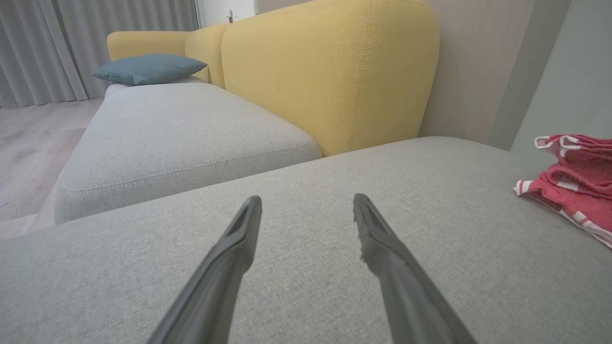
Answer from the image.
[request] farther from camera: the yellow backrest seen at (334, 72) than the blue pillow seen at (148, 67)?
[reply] No.
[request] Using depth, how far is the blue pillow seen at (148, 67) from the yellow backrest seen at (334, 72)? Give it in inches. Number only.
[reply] 48.4
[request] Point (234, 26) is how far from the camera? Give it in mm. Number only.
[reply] 1130
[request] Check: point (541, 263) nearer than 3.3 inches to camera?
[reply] No.
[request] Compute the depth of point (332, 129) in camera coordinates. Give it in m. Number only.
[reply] 0.625
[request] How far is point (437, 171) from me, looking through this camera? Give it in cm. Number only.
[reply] 35.5
